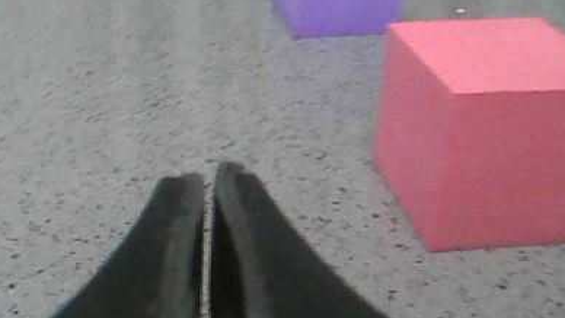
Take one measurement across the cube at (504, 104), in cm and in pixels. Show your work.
Real span ≈ 8.1 cm
Endpoints: (502, 19), (509, 245)
Span in pixels = √((509 − 502)² + (245 − 19)²) = 226 px
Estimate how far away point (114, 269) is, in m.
0.087
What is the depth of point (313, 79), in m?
0.359
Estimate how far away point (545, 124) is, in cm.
22.3
